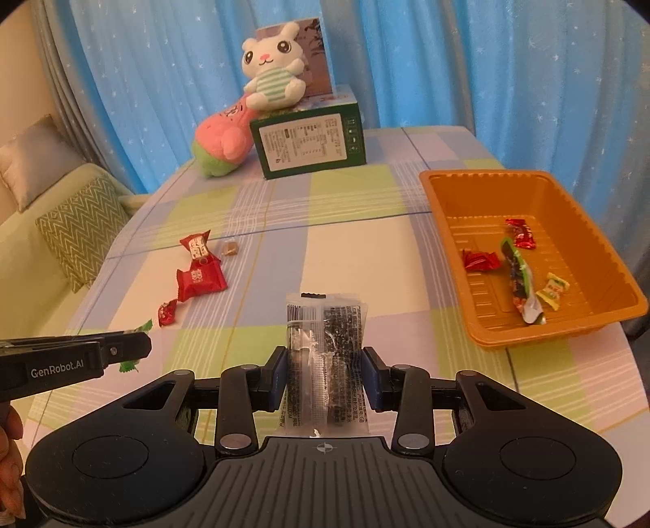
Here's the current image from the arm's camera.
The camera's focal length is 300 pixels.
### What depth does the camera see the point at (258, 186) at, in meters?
It's roughly 0.566 meters from the lens.

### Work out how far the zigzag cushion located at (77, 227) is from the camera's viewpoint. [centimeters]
The zigzag cushion located at (77, 227) sits about 93.3 centimeters away.

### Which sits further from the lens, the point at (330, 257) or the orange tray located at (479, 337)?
The point at (330, 257), I'd say.

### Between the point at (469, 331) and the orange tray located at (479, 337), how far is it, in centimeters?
The distance is about 1.0 centimeters.

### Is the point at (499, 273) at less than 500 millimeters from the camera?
yes

